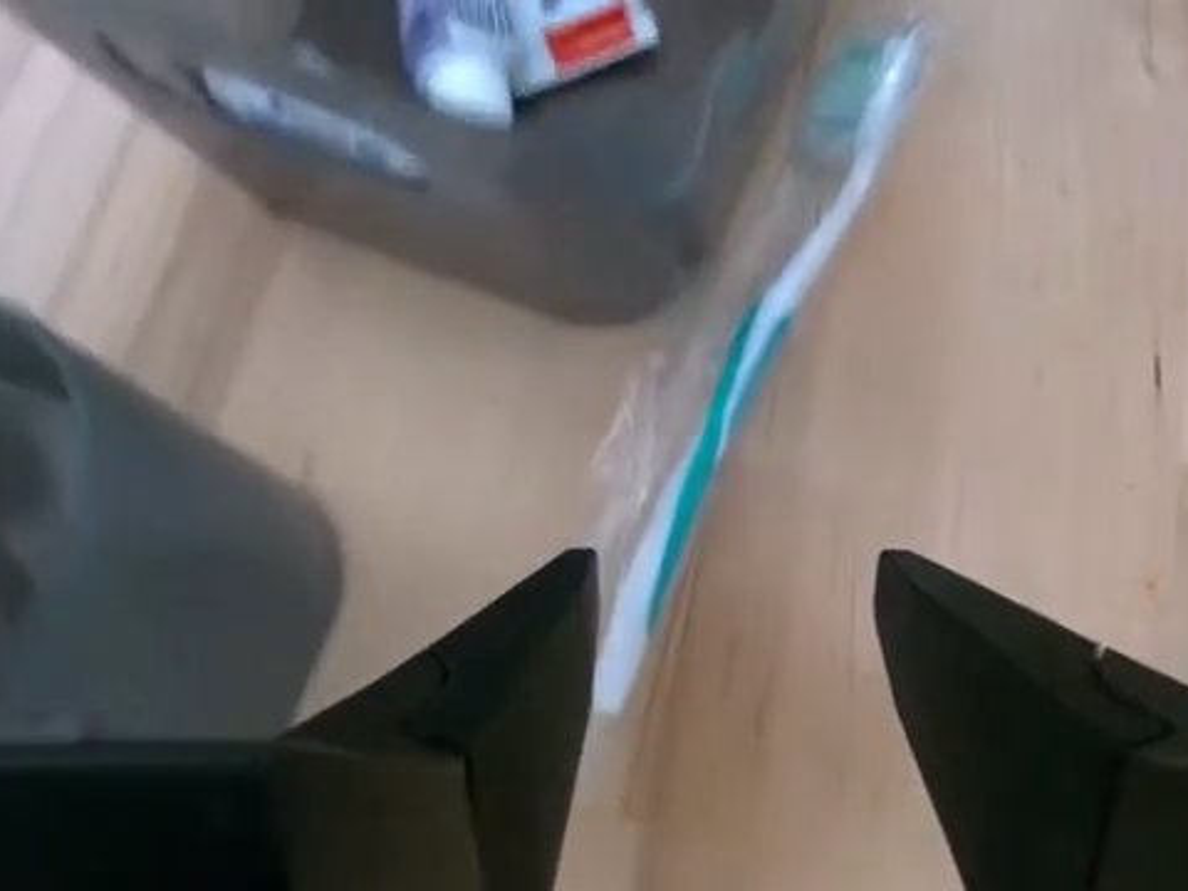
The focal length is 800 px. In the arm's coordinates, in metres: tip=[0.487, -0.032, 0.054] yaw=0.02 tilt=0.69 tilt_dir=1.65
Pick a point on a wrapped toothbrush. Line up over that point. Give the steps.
Wrapped toothbrush: at (743, 372)
Going straight down, the gripper lands at: (735, 636)
Gap right in the picture ≈ 0.003 m
Gap up in the picture ≈ 0.054 m
Picture right, in the arm's axes = (cos(yaw), sin(yaw)) = (cos(0.02), sin(0.02)) = (1.000, 0.020)
Picture up, in the arm's axes = (-sin(yaw), cos(yaw)) = (-0.020, 1.000)
Move = gap right * picture right + gap up * picture up = 0.003 * (1.000, 0.020) + 0.054 * (-0.020, 1.000) = (0.002, 0.054) m
Goal = tip + move = (0.487, -0.032) + (0.002, 0.054) = (0.489, 0.022) m
Length of the move = sqrt(0.002^2 + 0.054^2) = 0.054 m
Lined up before the move (within 0.02 m)? 0.054 >= 0.02, so no
